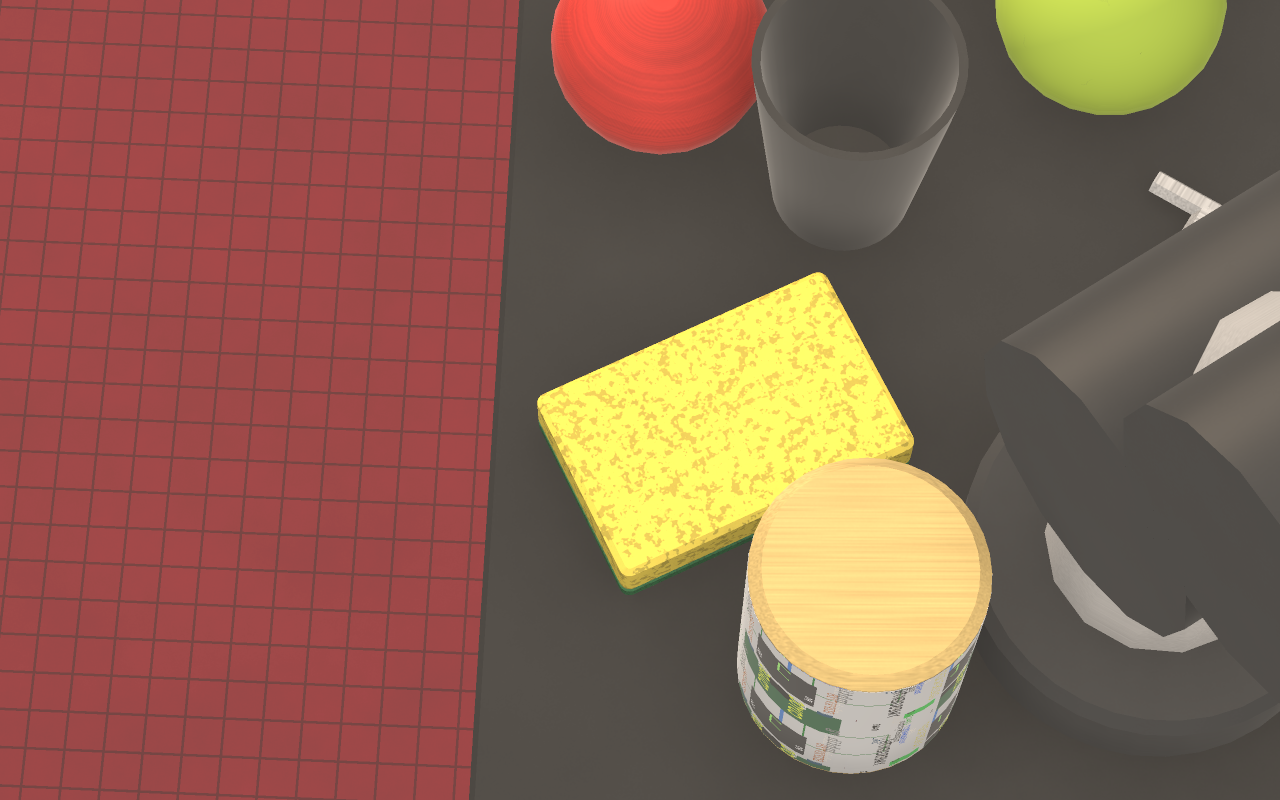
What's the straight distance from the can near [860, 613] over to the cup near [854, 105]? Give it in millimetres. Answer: 231
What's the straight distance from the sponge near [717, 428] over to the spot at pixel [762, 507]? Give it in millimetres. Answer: 31
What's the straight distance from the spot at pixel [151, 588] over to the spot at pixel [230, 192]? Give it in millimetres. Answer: 234
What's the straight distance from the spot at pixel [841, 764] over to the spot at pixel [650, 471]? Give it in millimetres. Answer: 116
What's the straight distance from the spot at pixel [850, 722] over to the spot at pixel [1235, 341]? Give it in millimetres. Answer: 197
